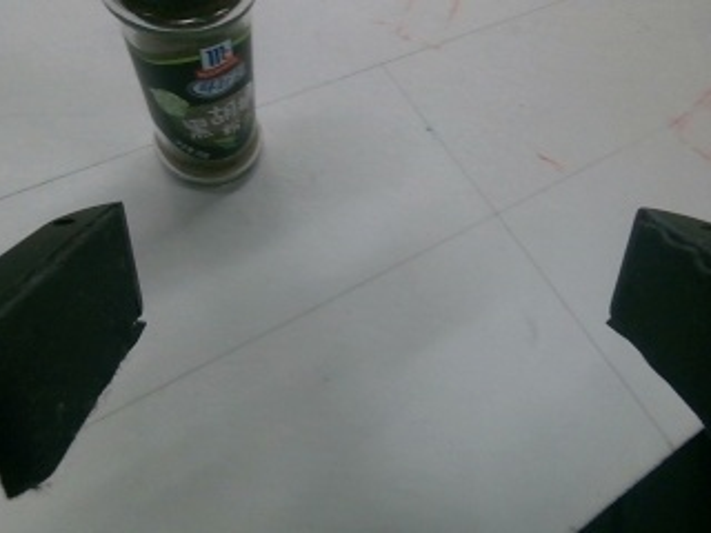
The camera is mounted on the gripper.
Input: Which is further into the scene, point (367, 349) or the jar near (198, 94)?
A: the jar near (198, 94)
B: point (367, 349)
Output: B
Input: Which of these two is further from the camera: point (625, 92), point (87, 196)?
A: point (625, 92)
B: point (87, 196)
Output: A
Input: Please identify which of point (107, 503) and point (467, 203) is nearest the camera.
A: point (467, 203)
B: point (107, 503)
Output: B
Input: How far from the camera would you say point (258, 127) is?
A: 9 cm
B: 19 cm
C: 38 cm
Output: B
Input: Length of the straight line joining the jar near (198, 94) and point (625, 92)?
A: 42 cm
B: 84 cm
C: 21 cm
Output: C
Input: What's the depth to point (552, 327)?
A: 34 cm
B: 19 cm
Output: B
